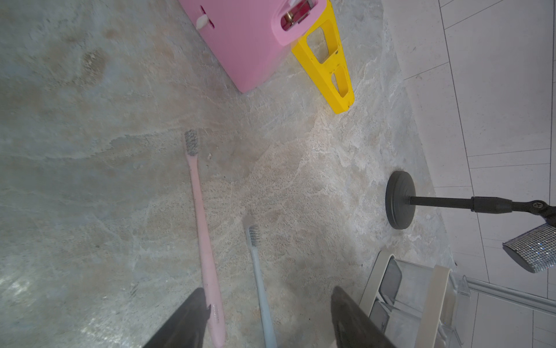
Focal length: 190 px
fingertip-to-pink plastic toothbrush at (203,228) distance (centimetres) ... 9.5
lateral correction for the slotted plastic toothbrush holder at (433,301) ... right
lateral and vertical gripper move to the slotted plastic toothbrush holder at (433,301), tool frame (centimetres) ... 22.6 to the right; 17.0 down
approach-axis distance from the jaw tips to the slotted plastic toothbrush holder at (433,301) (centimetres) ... 10.7
